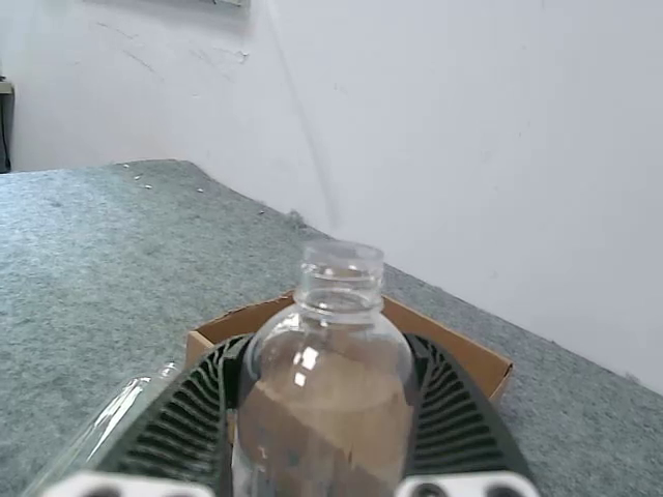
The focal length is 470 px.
Length of the straight line joining the bottle at [328, 393] and the point at [138, 332] in cm? Digits only.
30.2
Length of the straight line joining the point at [366, 476] and the point at [186, 62] in cm? Digits only.
72.7
Length of the straight line joining the point at [442, 318] and the point at [251, 468] in cm? Digits only.
38.7
